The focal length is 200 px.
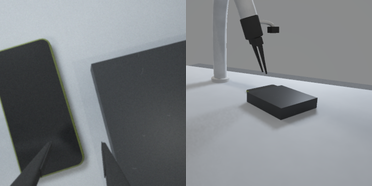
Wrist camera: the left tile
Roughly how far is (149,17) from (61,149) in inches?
7.78

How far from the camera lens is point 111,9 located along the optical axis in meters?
0.257

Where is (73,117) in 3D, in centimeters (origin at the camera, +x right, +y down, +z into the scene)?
(-2.4, 3.0, 24.6)

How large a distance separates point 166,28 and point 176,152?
6.01 inches

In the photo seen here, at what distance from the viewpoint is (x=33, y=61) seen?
9.46 inches

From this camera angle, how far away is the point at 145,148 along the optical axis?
0.681 ft

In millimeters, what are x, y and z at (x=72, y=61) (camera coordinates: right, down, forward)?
(-26, -39, 251)

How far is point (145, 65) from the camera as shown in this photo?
0.213 meters

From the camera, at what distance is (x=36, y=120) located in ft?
0.775

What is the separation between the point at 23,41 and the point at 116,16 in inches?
4.79

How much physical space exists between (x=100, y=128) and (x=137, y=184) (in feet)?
0.243

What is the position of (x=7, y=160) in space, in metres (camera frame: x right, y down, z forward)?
(-0.105, 0.082, 0.240)

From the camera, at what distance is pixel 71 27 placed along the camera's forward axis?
253mm

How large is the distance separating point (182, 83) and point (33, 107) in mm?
170

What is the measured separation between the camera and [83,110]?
0.247m

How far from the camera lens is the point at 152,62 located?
21.4 cm

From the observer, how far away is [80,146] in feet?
0.777
